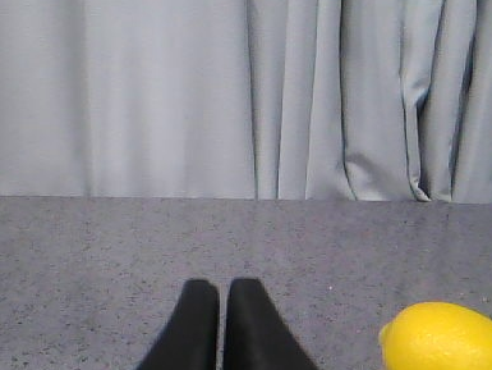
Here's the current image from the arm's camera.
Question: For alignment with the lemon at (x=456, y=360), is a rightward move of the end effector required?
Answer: yes

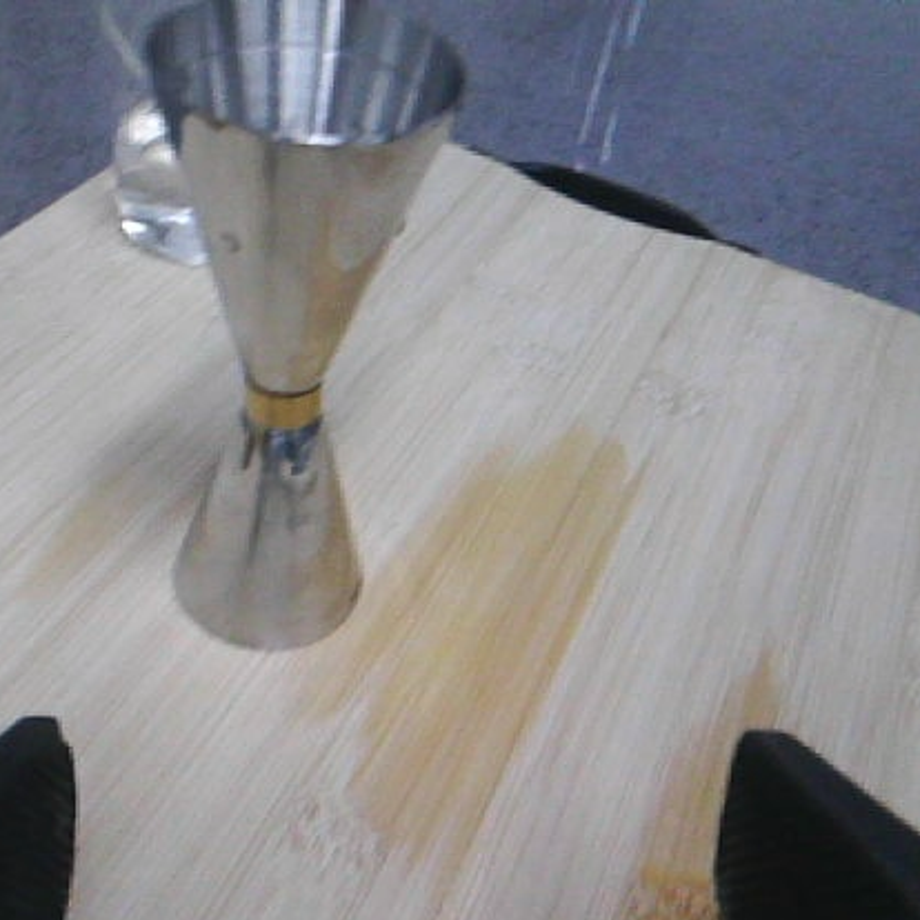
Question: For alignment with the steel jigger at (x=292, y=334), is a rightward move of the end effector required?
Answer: no

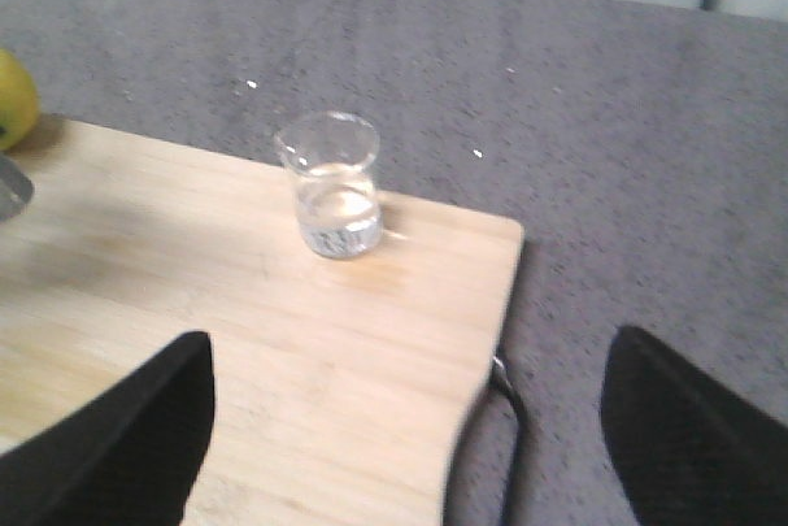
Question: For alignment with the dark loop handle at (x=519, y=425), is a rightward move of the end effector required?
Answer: yes

